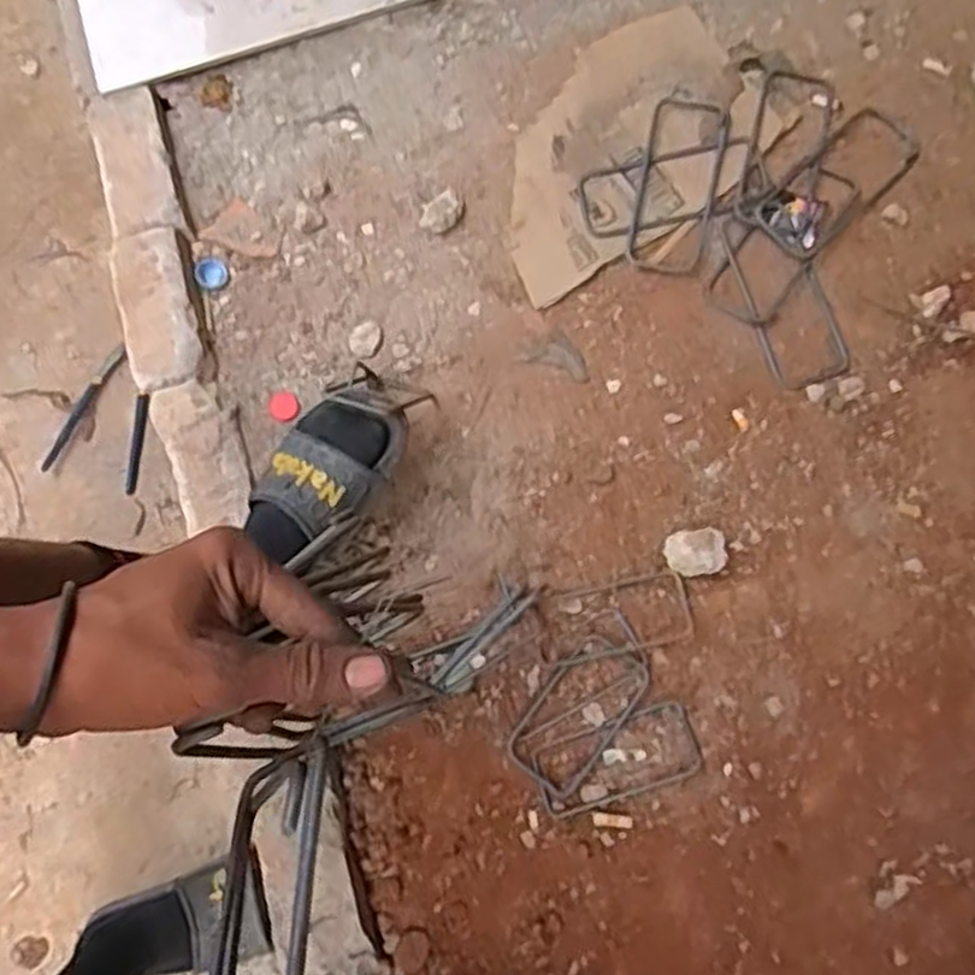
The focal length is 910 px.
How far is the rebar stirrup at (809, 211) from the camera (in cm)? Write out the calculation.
Edges: (774, 239), (897, 121)
Physical span ≈ 17.9 cm
Apparent span = √((897 - 774)² + (239 - 121)²) = 170 px
Depth = focal length · physical span / apparent span = 910 · 17.9 / 170 = 95.8 cm
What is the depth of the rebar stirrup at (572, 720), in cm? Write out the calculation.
Edges: (633, 630), (531, 778)
Physical span ≈ 16.9 cm
Apparent span = √((633 - 531)² + (778 - 630)²) = 180 px
Depth = focal length · physical span / apparent span = 910 · 16.9 / 180 = 85.4 cm
